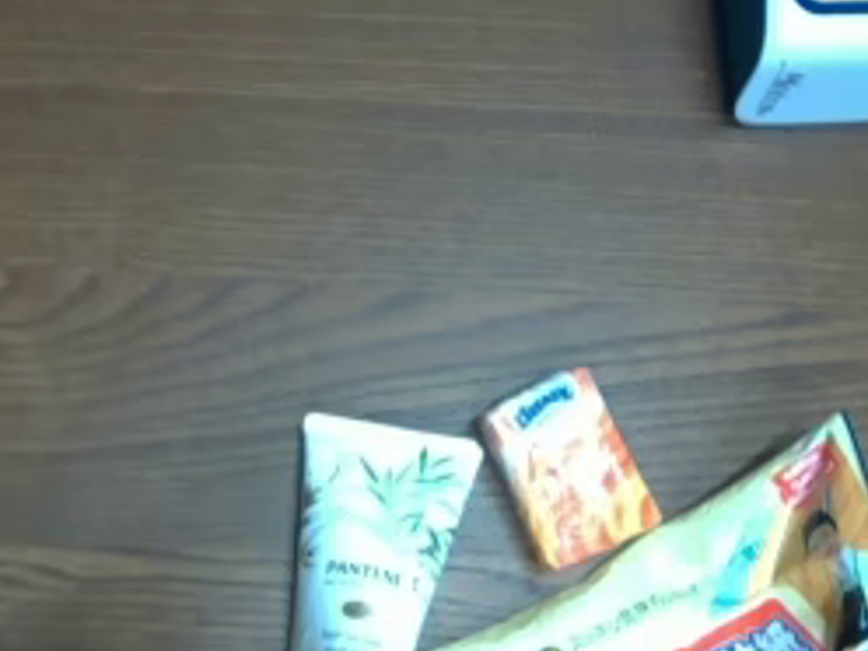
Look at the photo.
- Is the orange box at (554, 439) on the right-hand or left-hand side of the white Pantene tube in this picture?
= right
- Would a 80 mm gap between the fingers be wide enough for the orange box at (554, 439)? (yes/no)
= Yes.
